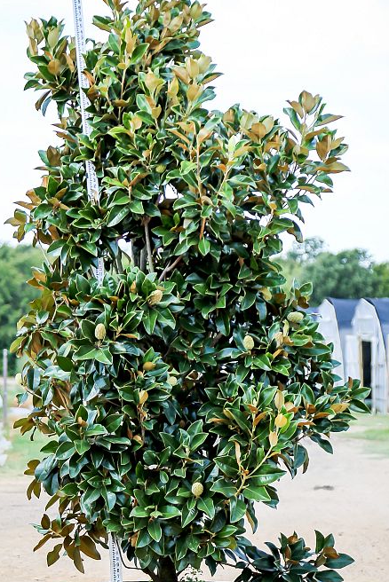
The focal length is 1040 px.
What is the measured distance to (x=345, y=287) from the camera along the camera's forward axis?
5357 centimetres

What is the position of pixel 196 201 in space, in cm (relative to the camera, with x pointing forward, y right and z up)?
(451, 1, 39)

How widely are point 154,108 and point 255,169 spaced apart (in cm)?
53

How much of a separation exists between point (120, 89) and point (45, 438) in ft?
54.5

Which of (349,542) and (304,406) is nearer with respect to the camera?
(304,406)

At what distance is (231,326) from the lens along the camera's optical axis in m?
4.81

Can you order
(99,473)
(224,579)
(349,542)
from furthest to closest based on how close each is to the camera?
(349,542)
(224,579)
(99,473)

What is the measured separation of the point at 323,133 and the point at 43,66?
1368 mm

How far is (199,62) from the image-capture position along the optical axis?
4.65 metres

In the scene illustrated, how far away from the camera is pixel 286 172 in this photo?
4.76 metres

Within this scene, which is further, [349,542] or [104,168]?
[349,542]

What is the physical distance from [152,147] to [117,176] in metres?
0.20

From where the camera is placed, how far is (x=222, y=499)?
4.41 metres

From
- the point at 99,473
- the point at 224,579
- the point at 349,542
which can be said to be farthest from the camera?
the point at 349,542

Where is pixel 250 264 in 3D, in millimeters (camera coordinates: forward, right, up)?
(4714, 255, 118)

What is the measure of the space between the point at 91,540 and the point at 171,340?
989mm

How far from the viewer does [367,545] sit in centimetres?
987

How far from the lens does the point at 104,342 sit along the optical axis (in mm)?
4404

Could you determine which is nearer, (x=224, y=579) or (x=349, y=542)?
(x=224, y=579)

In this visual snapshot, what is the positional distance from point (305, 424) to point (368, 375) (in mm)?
26103

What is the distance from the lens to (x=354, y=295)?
2120 inches

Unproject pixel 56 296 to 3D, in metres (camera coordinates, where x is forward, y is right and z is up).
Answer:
(4.78, -0.64, -0.03)

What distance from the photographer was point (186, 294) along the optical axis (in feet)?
15.4
